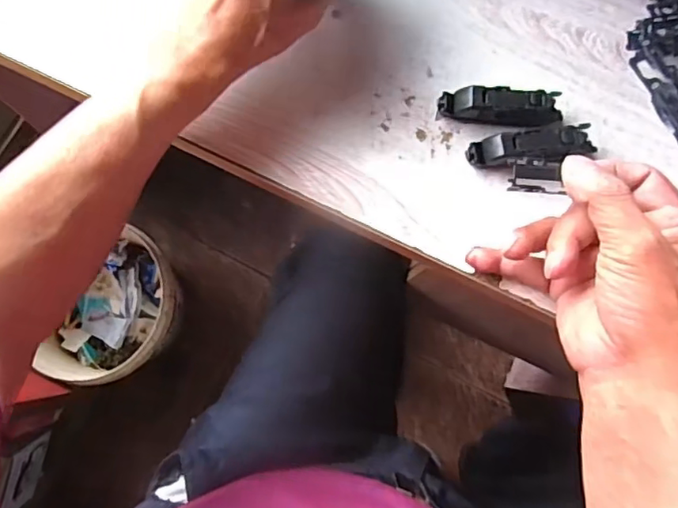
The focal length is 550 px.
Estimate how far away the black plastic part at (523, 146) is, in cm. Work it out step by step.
Edges: (466, 157), (589, 139)
Physical size: about 8.2 cm
Apparent size = sqrt((589 - 466)^2 + (157 - 139)^2) = 124 px
Depth = focal length * physical size / apparent size = 550 * 8.2 / 124 = 36.4 cm
